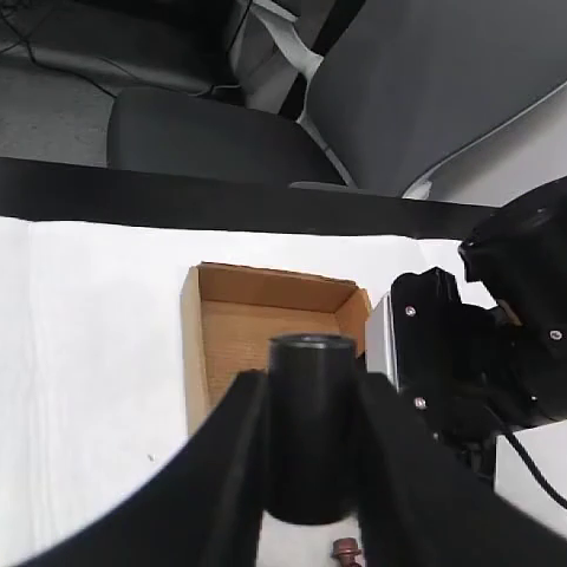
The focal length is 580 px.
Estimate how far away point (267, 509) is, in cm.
11.0
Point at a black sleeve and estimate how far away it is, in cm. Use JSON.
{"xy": [312, 391], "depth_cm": 11.0}
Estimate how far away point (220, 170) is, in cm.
110.2
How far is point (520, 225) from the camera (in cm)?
24.3
